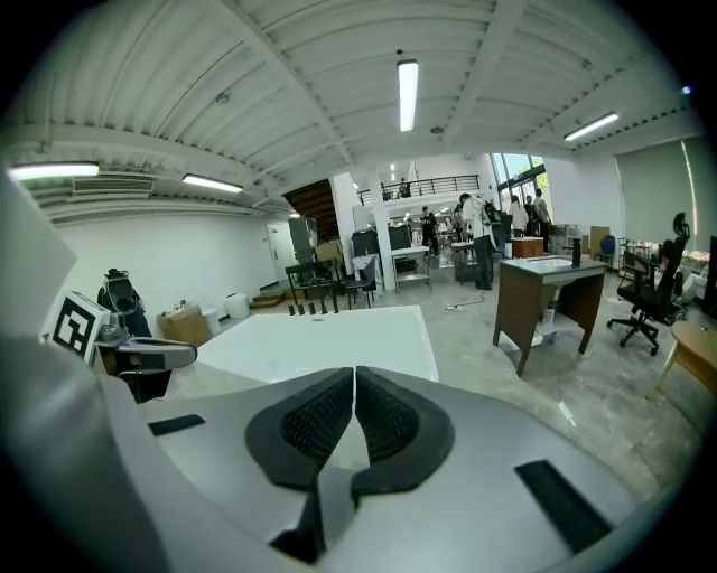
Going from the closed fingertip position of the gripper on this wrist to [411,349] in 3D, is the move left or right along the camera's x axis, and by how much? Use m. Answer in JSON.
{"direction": "right", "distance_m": 0.260}

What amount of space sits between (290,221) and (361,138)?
2.41 metres

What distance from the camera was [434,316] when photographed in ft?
6.66

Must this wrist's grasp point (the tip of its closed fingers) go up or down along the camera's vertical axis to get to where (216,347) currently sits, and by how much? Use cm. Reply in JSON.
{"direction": "down", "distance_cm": 37.9}

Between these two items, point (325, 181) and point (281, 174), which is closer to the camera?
point (281, 174)

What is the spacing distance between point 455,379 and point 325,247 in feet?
10.73

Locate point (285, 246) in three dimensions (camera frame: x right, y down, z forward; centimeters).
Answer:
(-254.9, -129.1, 572.1)

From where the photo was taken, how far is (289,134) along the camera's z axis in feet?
6.25

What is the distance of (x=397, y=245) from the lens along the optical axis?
11.144 feet

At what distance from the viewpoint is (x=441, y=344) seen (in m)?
1.46

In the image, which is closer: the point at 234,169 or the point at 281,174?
the point at 234,169

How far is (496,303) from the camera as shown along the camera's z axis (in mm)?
1919

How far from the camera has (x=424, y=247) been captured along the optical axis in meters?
2.98

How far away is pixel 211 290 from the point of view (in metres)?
3.02

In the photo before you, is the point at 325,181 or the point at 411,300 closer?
the point at 411,300

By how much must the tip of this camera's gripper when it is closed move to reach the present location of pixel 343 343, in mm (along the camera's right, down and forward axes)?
(-81, 356, 1000)

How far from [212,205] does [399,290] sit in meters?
4.33

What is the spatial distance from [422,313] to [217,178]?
4127 mm

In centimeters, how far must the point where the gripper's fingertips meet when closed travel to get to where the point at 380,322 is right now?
90.2

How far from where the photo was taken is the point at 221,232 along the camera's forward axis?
3326 mm

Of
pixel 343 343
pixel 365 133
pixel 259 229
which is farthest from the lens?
pixel 259 229

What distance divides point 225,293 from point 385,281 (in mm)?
3664

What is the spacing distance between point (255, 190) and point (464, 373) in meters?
4.77

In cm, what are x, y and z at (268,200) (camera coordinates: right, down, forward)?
(-241.0, -224.7, 406.5)

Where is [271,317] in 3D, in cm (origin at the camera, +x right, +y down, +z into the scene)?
(-73.1, 29.9, 135.7)

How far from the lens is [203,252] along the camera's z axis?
2.88 m

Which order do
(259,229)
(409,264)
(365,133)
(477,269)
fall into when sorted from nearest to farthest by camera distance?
(365,133) < (477,269) < (409,264) < (259,229)
